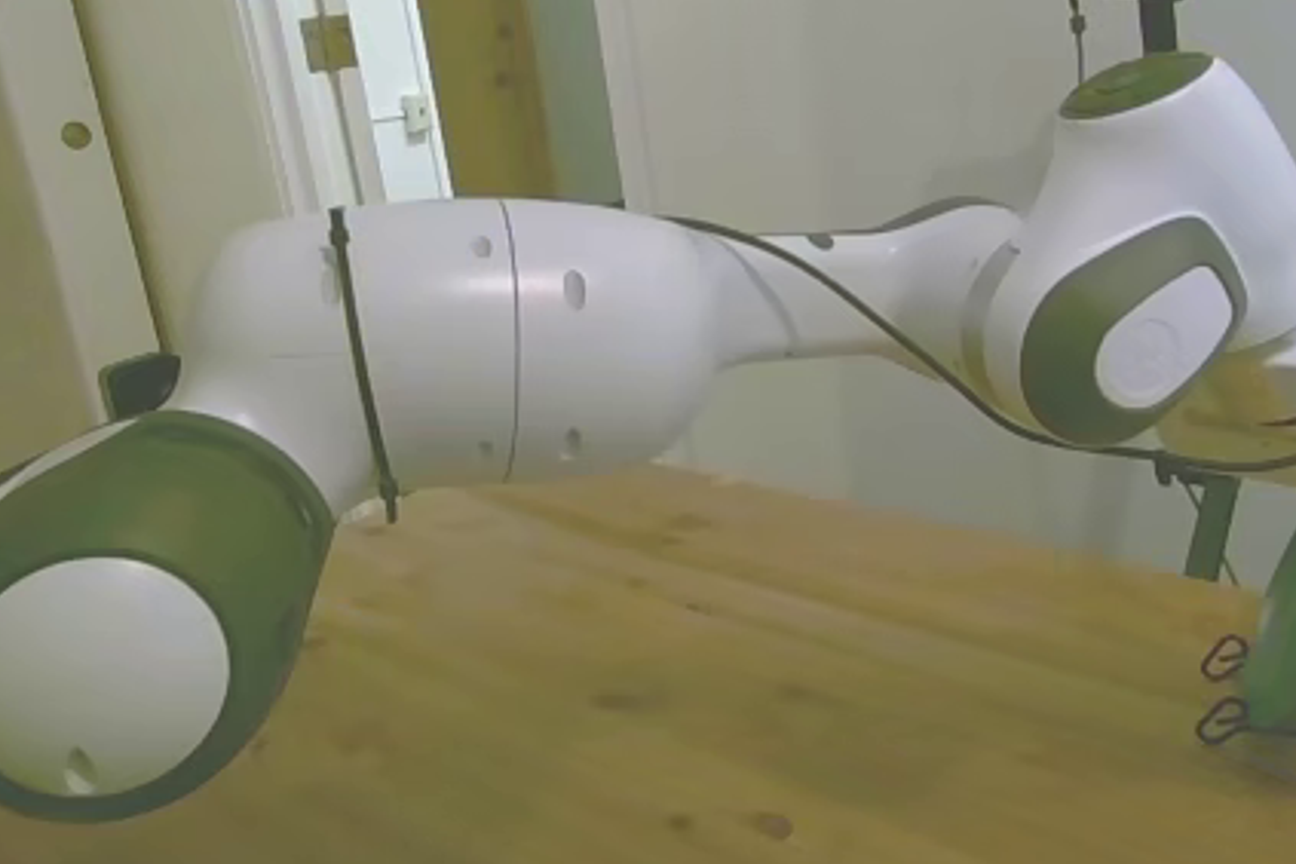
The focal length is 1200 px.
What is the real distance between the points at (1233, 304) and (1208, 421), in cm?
16.1
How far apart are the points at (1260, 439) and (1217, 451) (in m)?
0.037
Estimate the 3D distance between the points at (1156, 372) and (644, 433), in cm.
21.7
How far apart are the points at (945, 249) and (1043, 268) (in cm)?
7.4
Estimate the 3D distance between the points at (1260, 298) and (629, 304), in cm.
29.1
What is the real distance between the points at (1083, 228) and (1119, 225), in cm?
1.5
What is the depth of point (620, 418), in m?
0.424
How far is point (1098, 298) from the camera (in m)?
0.484
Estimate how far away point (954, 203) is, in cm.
61.4
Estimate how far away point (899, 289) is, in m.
0.587
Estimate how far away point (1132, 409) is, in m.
0.496
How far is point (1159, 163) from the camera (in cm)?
49.9
